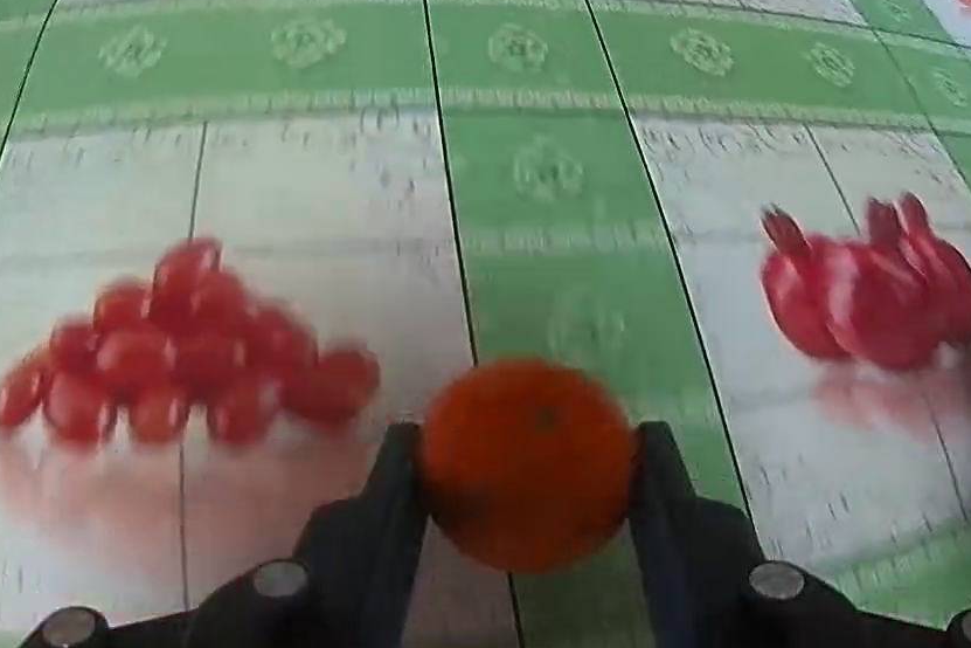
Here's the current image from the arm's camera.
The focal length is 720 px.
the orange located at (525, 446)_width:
0.03 m
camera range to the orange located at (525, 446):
0.10 m
